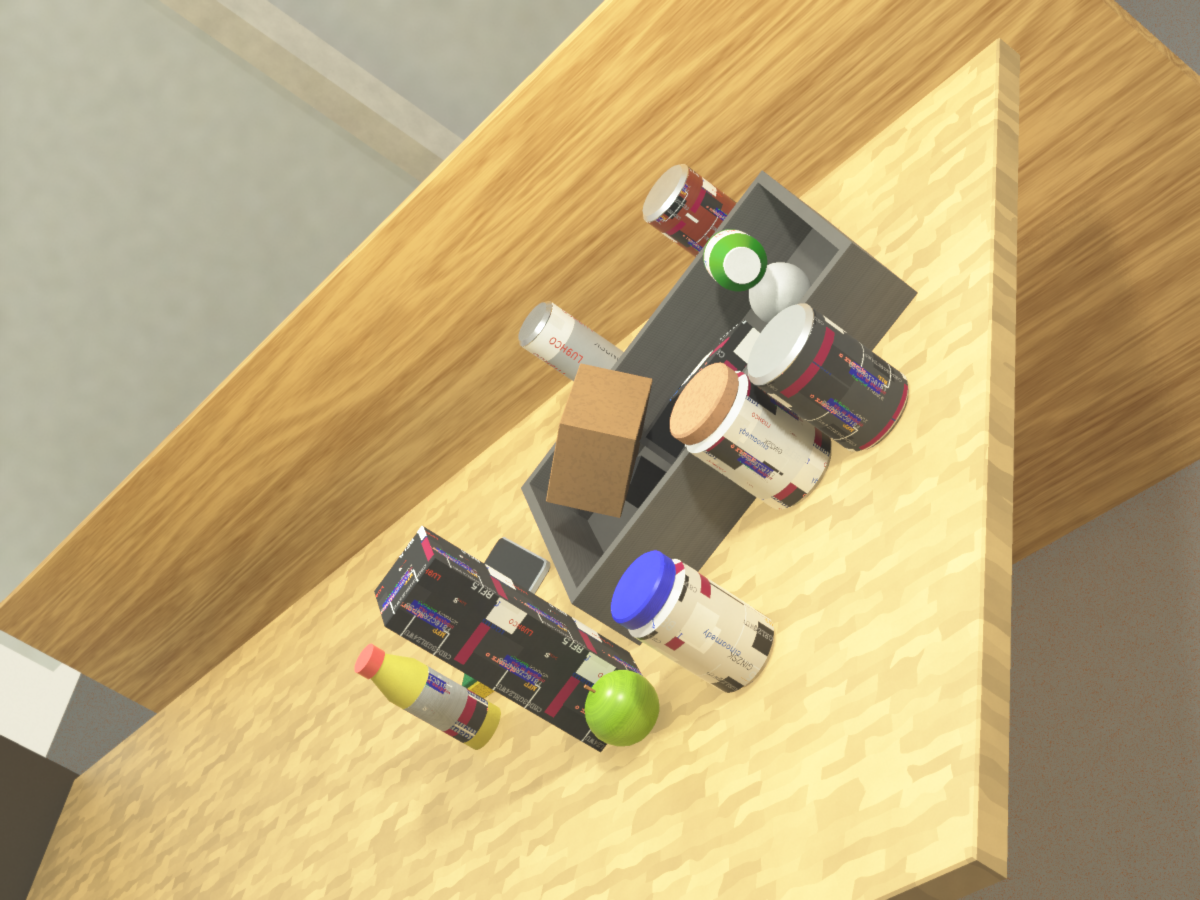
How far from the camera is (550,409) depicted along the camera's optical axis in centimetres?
211.5

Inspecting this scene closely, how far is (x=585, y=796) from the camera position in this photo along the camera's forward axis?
1.57m

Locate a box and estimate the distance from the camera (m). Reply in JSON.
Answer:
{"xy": [497, 632], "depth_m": 1.534}

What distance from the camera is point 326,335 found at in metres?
2.38

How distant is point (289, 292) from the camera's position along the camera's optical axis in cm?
556.2

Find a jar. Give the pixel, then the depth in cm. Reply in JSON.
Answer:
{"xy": [693, 621], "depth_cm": 141.9}

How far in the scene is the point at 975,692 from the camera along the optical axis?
1226 millimetres

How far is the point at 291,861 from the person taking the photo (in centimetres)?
202.2

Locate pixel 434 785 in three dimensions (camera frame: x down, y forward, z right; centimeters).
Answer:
(32.1, 182.9, -15.8)

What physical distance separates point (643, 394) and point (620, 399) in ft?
0.08

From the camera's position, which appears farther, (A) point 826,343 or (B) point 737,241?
(B) point 737,241

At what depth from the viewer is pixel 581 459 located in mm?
1672

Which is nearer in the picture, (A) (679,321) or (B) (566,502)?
(B) (566,502)

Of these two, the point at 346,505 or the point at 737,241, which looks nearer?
the point at 737,241

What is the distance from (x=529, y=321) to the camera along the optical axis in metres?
1.90

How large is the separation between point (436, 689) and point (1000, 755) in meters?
0.69

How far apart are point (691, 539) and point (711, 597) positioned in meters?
0.18

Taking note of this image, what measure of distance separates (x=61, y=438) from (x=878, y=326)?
4.84 m

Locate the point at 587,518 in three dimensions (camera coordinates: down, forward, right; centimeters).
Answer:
(6.7, 186.1, -1.2)
